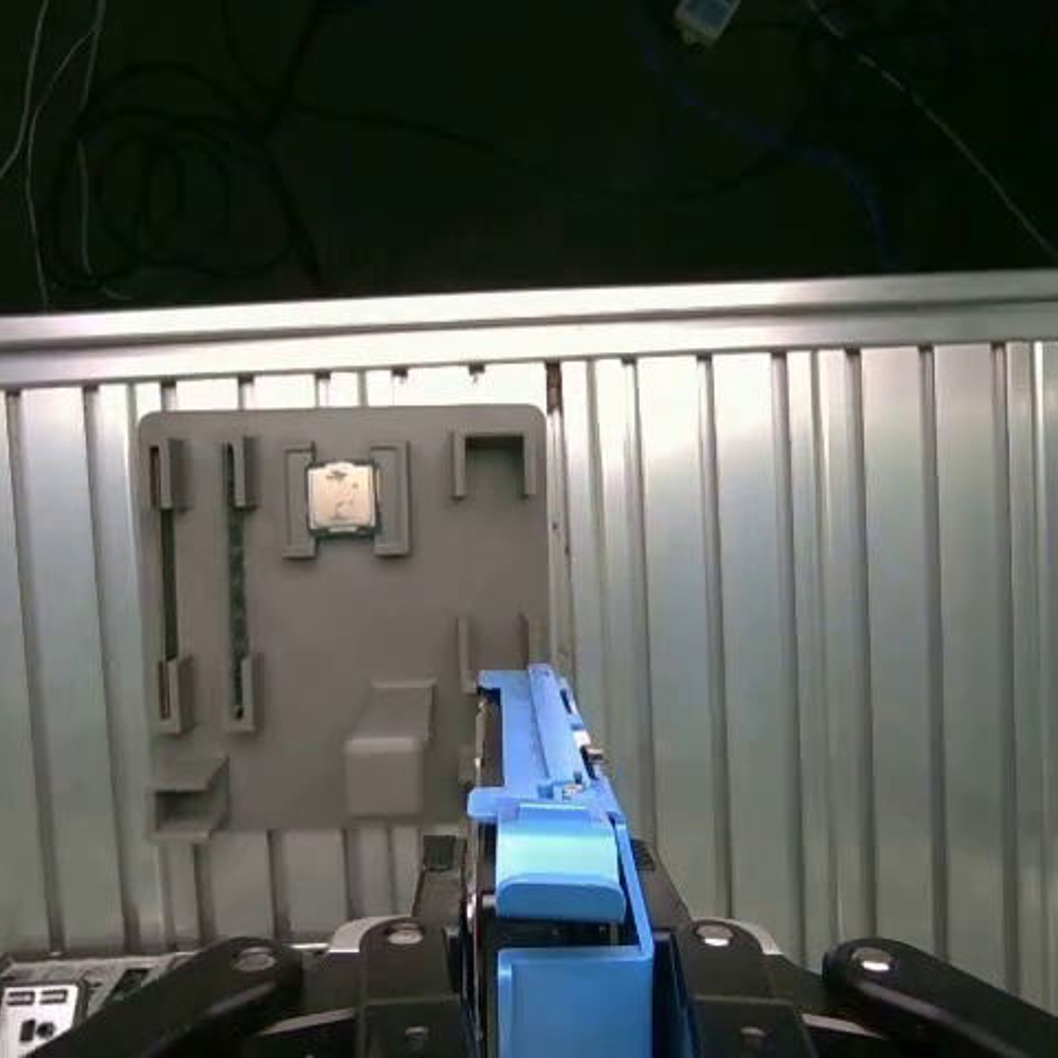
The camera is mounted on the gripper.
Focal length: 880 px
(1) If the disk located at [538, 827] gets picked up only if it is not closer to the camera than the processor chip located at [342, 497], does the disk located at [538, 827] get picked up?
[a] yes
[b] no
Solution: [b] no
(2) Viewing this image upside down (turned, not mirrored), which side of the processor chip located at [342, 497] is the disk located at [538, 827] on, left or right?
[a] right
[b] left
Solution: [b] left
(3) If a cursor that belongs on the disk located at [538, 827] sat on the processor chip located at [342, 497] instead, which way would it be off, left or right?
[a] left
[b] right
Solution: [a] left
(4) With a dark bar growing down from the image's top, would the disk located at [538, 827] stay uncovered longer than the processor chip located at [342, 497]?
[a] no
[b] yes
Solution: [b] yes
